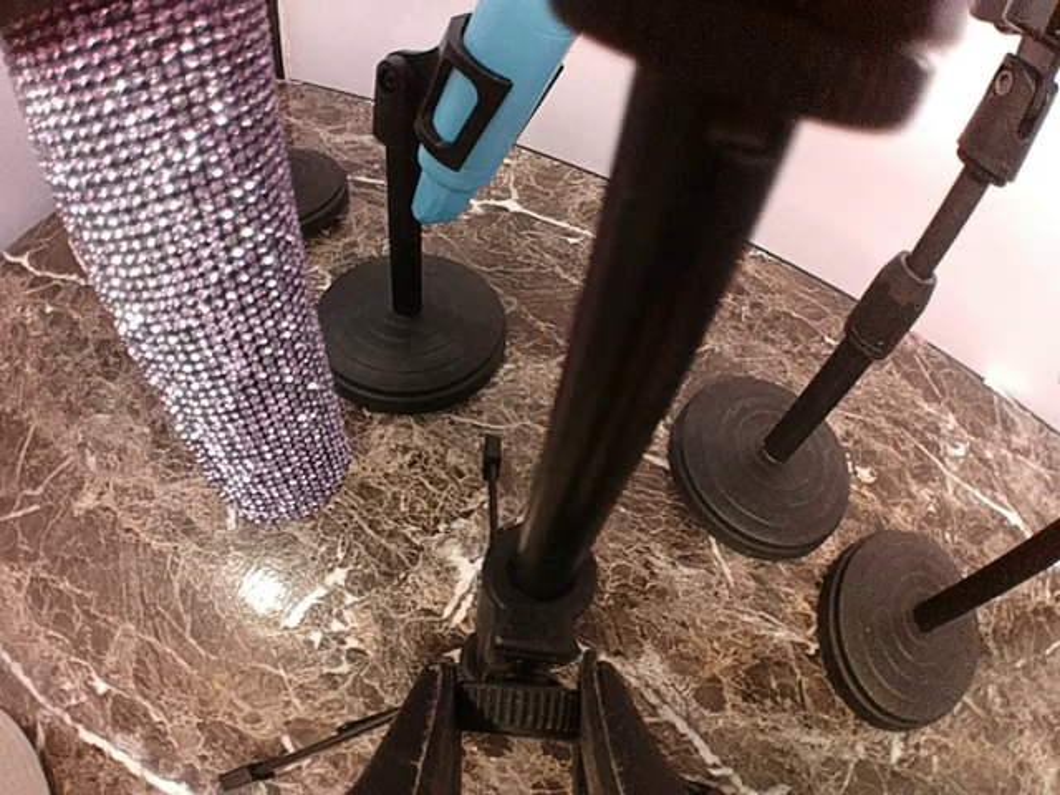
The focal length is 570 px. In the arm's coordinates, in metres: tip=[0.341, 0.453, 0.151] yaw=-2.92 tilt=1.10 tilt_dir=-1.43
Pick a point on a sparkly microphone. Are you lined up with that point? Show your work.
Sparkly microphone: at (144, 95)
Spot straight below the gripper: (469, 731)
Error right in the picture ≈ -0.056 m
Error up in the picture ≈ 0.046 m
Picture right, in the arm's axes = (cos(yaw), sin(yaw)) = (cos(-2.92), sin(-2.92)) = (-0.976, -0.220)
Picture up, in the arm's axes = (-sin(yaw), cos(yaw)) = (0.220, -0.976)
Move = error right × picture right + error up × picture up = -0.056 × (-0.976, -0.220) + 0.046 × (0.220, -0.976) = (0.065, -0.033) m
Goal = tip + move = (0.341, 0.453) + (0.065, -0.033) = (0.406, 0.420) m
Length of the move = √(0.065² + (-0.033)²) = 0.073 m
Lined up (within 0.02 m)? 0.073 ≥ 0.02, so no
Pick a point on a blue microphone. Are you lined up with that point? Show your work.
Blue microphone: at (517, 40)
Spot straight below the gripper: (469, 731)
Error right in the picture ≈ -0.006 m (measured in the arm's xy plane; from this camera angle, the point appears right of the landing spot)
Error up in the picture ≈ 0.158 m
Picture right, in the arm's axes = (cos(yaw), sin(yaw)) = (cos(-2.92), sin(-2.92)) = (-0.976, -0.220)
Picture up, in the arm's axes = (-sin(yaw), cos(yaw)) = (0.220, -0.976)
Move = error right × picture right + error up × picture up = -0.006 × (-0.976, -0.220) + 0.158 × (0.220, -0.976) = (0.041, -0.153) m
Goal = tip + move = (0.341, 0.453) + (0.041, -0.153) = (0.382, 0.300) m
Length of the move = √(0.041² + (-0.153)²) = 0.158 m
Lined up (within 0.02 m)? 0.158 ≥ 0.02, so no
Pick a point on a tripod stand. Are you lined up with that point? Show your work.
Tripod stand: at (704, 136)
Spot straight below the gripper: (469, 731)
Error right in the picture ≈ -0.002 m
Error up in the picture ≈ 0.016 m
Picture right, in the arm's axes = (cos(yaw), sin(yaw)) = (cos(-2.92), sin(-2.92)) = (-0.976, -0.220)
Picture up, in the arm's axes = (-sin(yaw), cos(yaw)) = (0.220, -0.976)
Move = error right × picture right + error up × picture up = -0.002 × (-0.976, -0.220) + 0.016 × (0.220, -0.976) = (0.005, -0.015) m
Goal = tip + move = (0.341, 0.453) + (0.005, -0.015) = (0.346, 0.438) m
Length of the move = √(0.005² + (-0.015)²) = 0.016 m
Lined up (within 0.02 m)? 0.016 < 0.02, so yes
